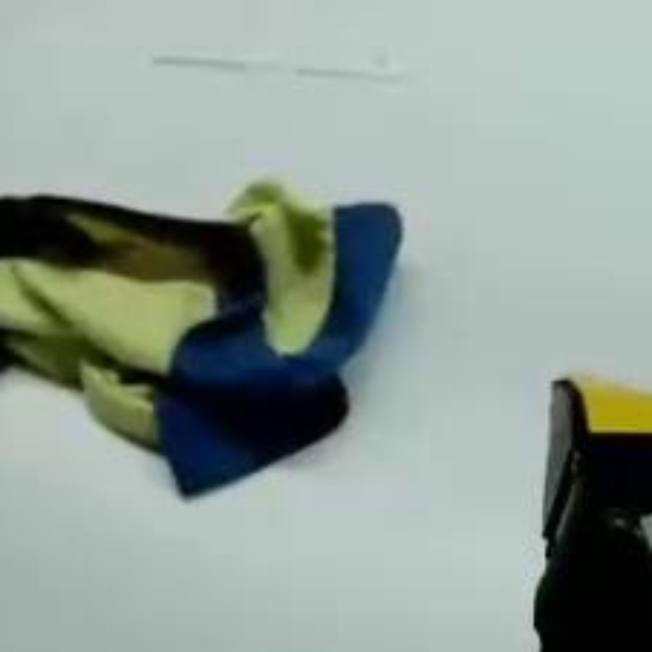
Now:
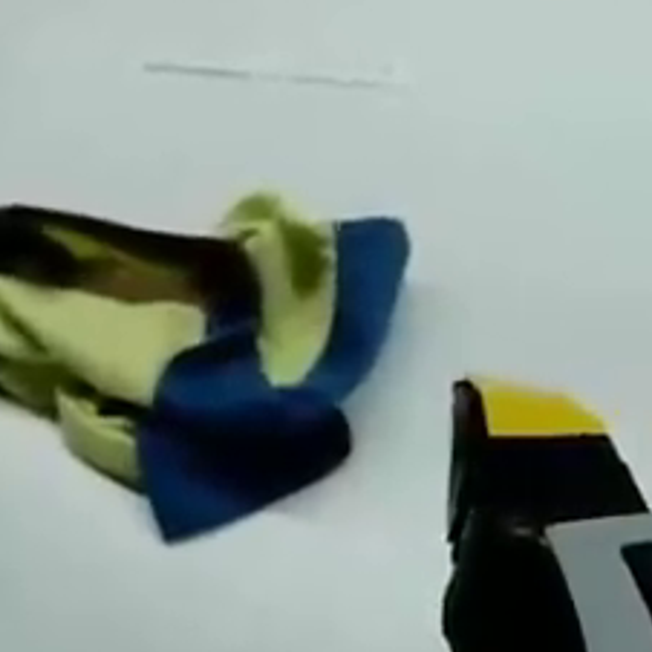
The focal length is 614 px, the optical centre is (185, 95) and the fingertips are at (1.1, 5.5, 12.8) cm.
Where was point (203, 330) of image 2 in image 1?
[214, 306]
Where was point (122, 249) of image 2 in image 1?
[138, 233]
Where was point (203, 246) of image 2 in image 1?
[212, 230]
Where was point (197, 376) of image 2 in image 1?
[209, 347]
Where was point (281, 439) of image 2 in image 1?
[285, 403]
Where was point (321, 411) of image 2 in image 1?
[321, 377]
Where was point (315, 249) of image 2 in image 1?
[315, 232]
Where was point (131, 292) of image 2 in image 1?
[146, 272]
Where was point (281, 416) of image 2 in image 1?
[285, 383]
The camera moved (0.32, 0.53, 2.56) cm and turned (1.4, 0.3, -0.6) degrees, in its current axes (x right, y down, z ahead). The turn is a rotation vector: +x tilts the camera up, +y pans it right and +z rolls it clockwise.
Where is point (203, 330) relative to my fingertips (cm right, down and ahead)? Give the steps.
Same point in image 1: (214, 306)
Lens distortion: small
With the camera's turn undone = (214, 306) rotated by (-1.4, -0.3, 0.6) degrees = (209, 323)
Shift in y = 323 - 330 = -7 px, too small to triangulate
Depth by eye ~ 24.7 cm
Right of the camera ~ 0.8 cm
Down from the camera ~ 10.0 cm
From the fingertips = (right, down, depth) - fingertips = (0.8, 10.0, 24.7) - (1.1, 5.5, 12.8) = (-0.3, 4.5, 11.9) cm
Would closing now pinch that exact spot? no
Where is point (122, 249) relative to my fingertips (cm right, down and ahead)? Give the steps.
Same point in image 1: (138, 233)
Lens distortion: small
With the camera's turn undone = (138, 233) rotated by (-1.4, -0.3, 0.6) degrees = (133, 248)
Shift in x = 133 - 122 = 11 px
Pixels from centre = 133 - 185 = -52 px
Depth = (focal length * move right - pixels from centre * move ahead) / shift = (614 * 0.32 - (-52) * 2.56) / 11 = (196.48 - (-133.12)) / 11 = 329.6 / 11 = 30.0 cm
Right of the camera ~ -3.1 cm
Down from the camera ~ 7.7 cm
From the fingertips = (right, down, depth) - fingertips = (-3.1, 7.7, 30.0) - (1.1, 5.5, 12.8) = (-4.2, 2.2, 17.2) cm
Would closing now pinch that exact spot? no
